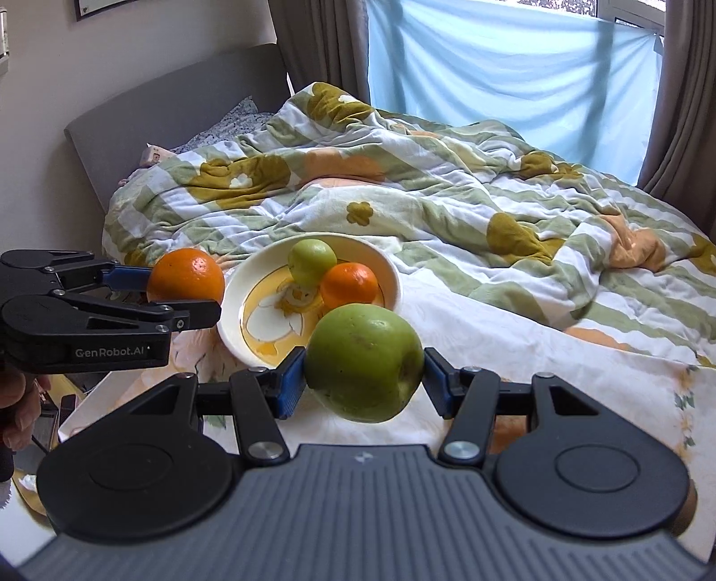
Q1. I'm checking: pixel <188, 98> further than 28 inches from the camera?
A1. yes

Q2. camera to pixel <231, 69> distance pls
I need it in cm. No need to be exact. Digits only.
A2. 116

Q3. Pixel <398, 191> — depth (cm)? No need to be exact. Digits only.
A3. 77

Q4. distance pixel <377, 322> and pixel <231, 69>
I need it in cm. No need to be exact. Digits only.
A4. 148

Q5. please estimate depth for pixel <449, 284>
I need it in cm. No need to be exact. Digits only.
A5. 60

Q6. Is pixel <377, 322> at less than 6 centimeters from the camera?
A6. no

